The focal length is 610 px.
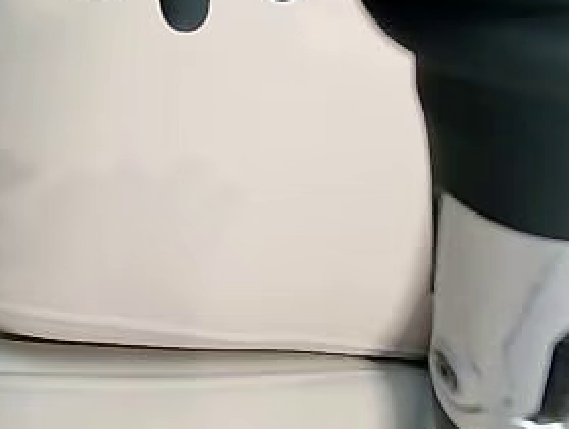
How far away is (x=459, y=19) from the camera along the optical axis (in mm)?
55

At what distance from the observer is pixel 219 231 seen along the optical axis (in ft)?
0.894

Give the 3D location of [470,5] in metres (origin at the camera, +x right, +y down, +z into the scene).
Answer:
(0.017, -0.019, 0.054)

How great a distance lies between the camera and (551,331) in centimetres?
7.2

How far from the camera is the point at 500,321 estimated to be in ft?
0.242

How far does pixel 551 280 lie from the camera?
0.221 feet

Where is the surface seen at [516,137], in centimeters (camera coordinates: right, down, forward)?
(2.2, -0.8, 5.9)

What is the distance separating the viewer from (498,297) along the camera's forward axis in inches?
2.82

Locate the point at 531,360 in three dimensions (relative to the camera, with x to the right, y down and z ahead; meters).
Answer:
(0.029, 0.017, 0.076)

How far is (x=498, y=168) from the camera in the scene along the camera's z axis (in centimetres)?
6.2

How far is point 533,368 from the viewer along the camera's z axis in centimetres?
7.7

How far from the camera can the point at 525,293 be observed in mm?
70
